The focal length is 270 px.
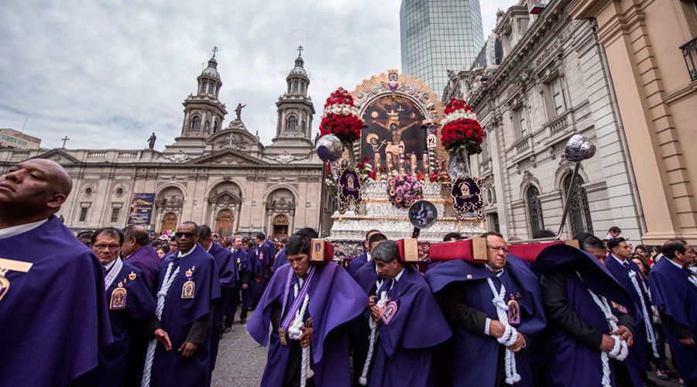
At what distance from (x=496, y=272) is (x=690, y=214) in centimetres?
798

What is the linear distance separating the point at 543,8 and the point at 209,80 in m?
44.2

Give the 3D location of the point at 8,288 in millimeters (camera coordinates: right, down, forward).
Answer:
(-1739, 486, 1396)

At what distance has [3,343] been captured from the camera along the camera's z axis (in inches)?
54.3

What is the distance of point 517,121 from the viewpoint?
48.4 feet

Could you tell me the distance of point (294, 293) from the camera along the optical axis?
9.38 feet

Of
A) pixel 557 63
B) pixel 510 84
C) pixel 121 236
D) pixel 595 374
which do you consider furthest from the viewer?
pixel 510 84

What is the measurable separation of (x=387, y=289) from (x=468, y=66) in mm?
48619

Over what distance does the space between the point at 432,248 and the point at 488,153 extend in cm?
1665

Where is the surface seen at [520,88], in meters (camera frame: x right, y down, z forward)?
(8.88, -5.43, 14.12)

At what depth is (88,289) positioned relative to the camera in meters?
1.61

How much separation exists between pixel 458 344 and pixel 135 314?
321 cm

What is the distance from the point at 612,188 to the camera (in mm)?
8953

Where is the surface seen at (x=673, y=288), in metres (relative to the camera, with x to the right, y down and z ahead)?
(4.26, 1.24, 3.58)

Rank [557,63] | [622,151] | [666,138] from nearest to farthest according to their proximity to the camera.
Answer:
[666,138] < [622,151] < [557,63]

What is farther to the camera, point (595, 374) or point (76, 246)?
point (595, 374)

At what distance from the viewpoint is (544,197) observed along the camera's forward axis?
12.4 metres

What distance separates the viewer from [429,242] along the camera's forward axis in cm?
591

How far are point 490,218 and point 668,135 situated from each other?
440 inches

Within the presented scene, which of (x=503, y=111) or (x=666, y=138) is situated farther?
(x=503, y=111)

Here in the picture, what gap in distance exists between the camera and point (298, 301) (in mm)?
2725

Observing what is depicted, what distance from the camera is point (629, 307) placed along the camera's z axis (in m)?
2.58

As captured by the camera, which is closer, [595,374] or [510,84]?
[595,374]
